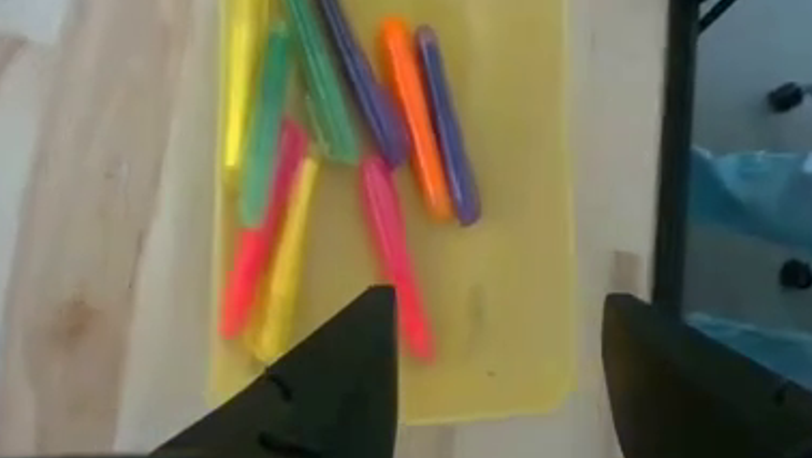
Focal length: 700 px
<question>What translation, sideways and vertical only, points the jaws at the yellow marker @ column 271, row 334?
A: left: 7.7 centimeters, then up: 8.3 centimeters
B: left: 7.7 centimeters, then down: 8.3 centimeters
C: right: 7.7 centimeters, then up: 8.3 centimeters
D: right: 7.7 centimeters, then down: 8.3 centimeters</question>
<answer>B: left: 7.7 centimeters, then down: 8.3 centimeters</answer>
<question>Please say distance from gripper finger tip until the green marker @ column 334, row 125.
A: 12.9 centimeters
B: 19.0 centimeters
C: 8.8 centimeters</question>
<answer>B: 19.0 centimeters</answer>
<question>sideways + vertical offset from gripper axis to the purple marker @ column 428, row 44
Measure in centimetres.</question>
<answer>Left: 1.9 centimeters, then up: 1.6 centimeters.</answer>
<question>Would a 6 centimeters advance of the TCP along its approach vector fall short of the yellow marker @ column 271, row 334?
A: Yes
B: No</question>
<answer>A: Yes</answer>
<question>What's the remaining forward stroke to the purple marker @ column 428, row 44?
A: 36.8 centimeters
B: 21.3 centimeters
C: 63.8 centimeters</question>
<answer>B: 21.3 centimeters</answer>
